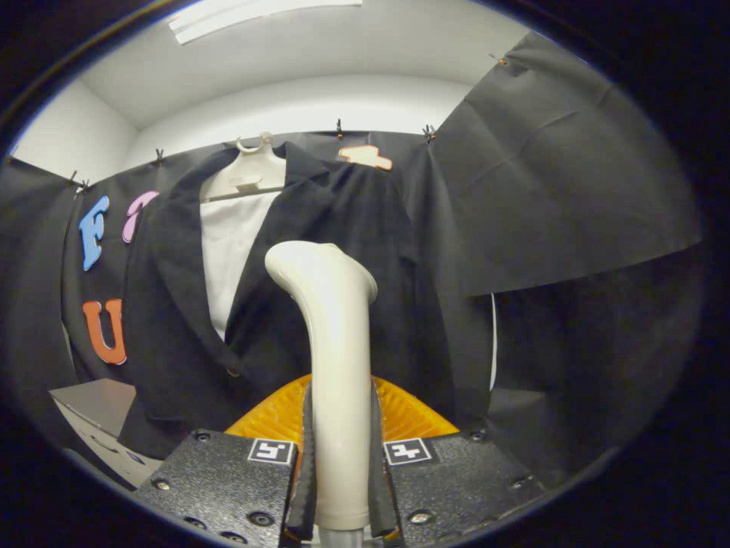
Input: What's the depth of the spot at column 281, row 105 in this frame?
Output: Approximately 84.9cm
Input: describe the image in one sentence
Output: A fisheye view of a gripper holding a cream-coloured curved handle-like object in front of a dark jacket on a hanger, with dark sheets and colourful letter shapes behind it.
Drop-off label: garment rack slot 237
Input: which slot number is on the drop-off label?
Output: The drop-off label says slot 237.
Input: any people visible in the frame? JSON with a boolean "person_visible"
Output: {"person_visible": false}
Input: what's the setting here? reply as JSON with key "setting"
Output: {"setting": "indoor area enclosed by dark fabric sheets, with white walls and ceiling above"}
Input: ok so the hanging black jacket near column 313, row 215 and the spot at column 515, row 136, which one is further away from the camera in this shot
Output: The spot at column 515, row 136
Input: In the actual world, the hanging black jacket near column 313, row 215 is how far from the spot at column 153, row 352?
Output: Approximately 26.8cm
